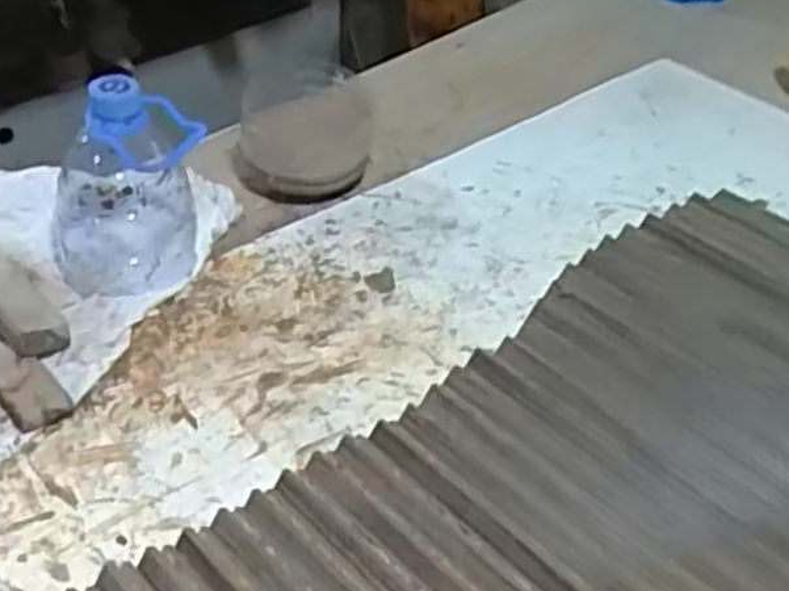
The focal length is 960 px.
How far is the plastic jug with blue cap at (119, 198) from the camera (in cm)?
62.5
